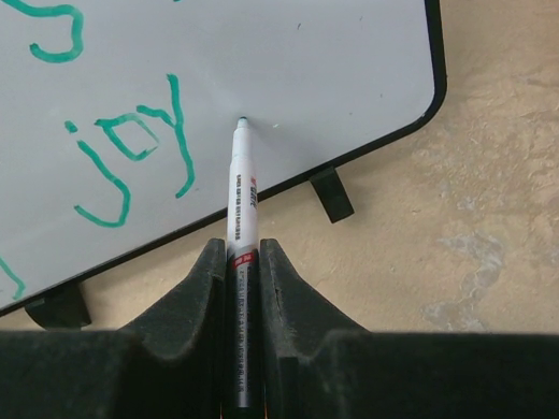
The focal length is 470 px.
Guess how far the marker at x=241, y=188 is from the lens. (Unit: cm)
approx. 16.3 centimetres
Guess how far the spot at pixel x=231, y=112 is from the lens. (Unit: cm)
approx. 19.4 centimetres
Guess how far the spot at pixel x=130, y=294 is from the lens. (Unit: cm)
approx. 26.2 centimetres
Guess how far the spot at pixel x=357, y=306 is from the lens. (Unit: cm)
approx. 24.6 centimetres
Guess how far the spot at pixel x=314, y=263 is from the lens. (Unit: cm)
approx. 25.2 centimetres
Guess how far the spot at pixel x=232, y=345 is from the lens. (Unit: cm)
approx. 10.6 centimetres
